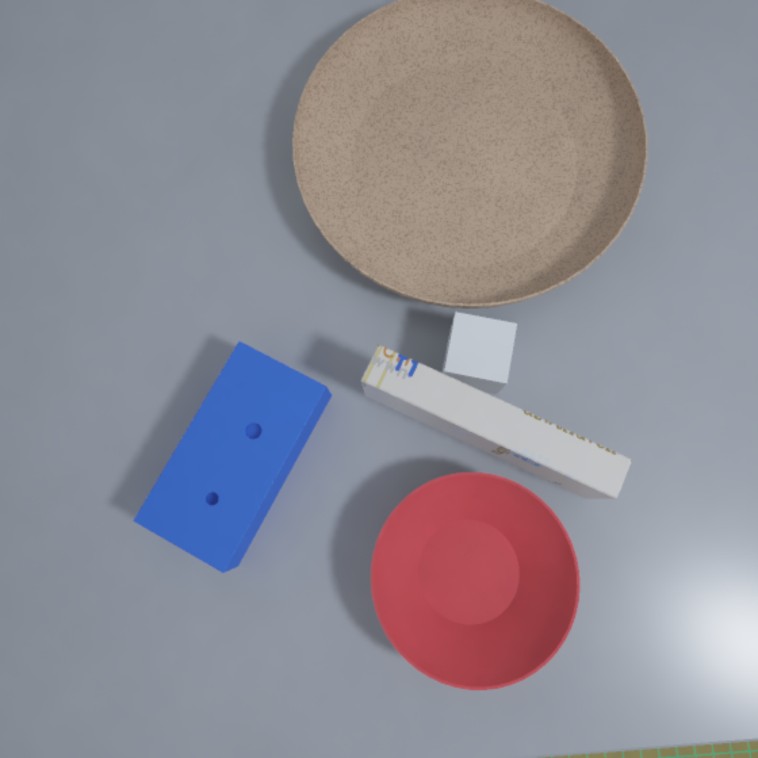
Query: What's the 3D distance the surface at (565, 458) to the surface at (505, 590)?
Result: 0.089 m.
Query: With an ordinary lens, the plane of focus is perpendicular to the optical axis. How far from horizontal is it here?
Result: 11 degrees.
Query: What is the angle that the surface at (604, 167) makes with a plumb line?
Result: 67 degrees.
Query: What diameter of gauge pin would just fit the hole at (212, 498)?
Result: 0.007 m.
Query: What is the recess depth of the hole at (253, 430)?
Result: 0.004 m.
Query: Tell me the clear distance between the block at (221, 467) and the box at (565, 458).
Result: 0.021 m.
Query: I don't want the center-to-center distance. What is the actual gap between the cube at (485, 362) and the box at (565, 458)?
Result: 0.005 m.
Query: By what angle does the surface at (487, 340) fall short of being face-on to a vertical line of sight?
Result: 0 degrees.
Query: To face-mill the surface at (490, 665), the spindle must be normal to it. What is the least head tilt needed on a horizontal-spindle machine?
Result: 42 degrees.
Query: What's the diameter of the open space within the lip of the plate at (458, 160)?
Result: 0.216 m.
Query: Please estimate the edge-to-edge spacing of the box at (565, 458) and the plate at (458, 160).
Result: 0.038 m.
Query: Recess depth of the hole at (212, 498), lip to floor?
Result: 0.006 m.
